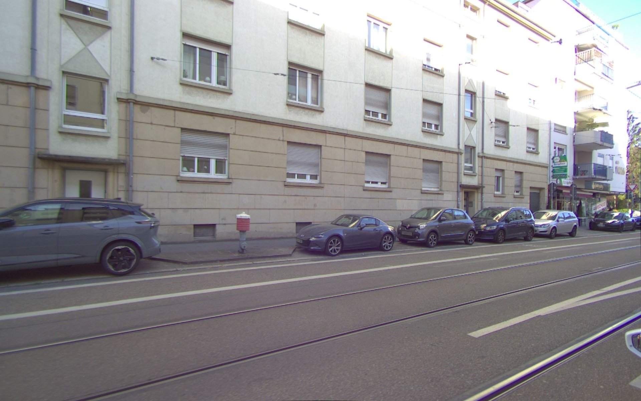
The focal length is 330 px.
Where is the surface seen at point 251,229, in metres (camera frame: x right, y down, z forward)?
(-2.80, 0.98, 12.86)

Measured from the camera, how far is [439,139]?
62.5 ft

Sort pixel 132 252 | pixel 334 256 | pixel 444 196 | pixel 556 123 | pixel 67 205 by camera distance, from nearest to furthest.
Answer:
pixel 67 205
pixel 132 252
pixel 334 256
pixel 444 196
pixel 556 123

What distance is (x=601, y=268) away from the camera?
8064 mm

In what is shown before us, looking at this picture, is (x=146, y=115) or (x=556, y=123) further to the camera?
(x=556, y=123)

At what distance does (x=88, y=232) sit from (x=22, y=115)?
511cm

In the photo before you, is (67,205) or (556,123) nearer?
(67,205)

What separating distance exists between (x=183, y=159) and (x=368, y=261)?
1332 centimetres

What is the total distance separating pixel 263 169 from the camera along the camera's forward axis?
13130 millimetres

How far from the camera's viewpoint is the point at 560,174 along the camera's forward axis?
25.7m

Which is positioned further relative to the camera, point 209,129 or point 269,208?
point 269,208

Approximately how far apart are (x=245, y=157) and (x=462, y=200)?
1481cm

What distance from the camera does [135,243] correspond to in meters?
7.40

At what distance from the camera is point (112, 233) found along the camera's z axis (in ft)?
23.3

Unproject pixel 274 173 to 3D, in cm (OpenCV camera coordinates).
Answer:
(-199, -116, 1340)

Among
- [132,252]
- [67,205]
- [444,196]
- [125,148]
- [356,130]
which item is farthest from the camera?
[444,196]

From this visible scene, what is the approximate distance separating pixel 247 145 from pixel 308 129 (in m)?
2.93

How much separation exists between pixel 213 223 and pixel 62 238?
5579mm

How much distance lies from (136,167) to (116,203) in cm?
381

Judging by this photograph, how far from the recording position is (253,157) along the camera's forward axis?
508 inches

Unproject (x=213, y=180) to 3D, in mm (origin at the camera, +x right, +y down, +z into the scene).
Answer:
(-4019, -786, 12033)

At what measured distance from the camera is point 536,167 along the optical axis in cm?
2535

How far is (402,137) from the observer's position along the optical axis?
17.2m
